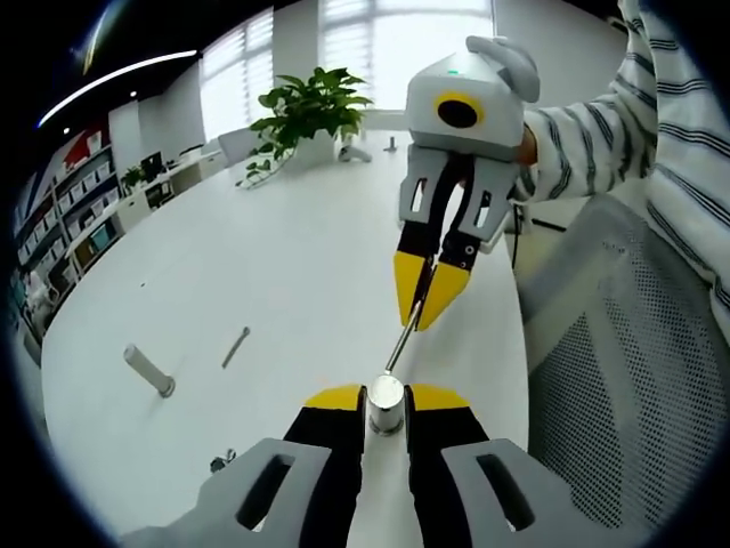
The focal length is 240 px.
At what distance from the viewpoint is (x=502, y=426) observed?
148 mm

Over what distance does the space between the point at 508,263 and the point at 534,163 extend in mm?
170

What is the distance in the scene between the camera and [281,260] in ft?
1.042

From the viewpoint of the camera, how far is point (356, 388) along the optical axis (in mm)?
104

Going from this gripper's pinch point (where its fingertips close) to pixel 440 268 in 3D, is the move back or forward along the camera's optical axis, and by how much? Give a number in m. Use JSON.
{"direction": "forward", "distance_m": 0.030}

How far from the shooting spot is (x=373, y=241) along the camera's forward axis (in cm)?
35.0

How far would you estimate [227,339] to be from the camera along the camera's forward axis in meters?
0.213

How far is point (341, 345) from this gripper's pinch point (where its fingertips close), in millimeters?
107

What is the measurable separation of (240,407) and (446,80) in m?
0.271

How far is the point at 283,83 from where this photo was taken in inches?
76.45

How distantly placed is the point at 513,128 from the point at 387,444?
8.75 inches

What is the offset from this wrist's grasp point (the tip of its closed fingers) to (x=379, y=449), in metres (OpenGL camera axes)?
(-0.005, -0.064, -0.027)

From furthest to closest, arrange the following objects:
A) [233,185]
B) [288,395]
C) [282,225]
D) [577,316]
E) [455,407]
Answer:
[233,185]
[282,225]
[577,316]
[288,395]
[455,407]

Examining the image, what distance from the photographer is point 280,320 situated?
0.237 metres

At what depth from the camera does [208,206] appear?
53.7cm

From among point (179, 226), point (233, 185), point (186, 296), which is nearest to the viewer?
point (186, 296)

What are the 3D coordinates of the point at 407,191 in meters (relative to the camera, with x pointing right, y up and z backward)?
(0.018, 0.061, -0.160)

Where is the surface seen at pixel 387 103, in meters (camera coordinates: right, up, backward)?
(0.053, 1.707, -1.895)

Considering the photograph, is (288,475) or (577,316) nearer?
(288,475)

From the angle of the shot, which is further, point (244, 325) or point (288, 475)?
point (244, 325)

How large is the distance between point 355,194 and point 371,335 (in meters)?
0.367

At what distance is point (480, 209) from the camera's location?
5.65 inches

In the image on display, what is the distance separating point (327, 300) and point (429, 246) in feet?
0.475

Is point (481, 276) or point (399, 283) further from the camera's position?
point (481, 276)

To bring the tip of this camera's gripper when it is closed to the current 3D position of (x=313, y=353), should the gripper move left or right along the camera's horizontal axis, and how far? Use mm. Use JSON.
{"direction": "left", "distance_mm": 66}

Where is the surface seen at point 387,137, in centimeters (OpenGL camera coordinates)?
(3.3, 84.5, -126.5)

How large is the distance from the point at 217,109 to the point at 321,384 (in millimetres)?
4182
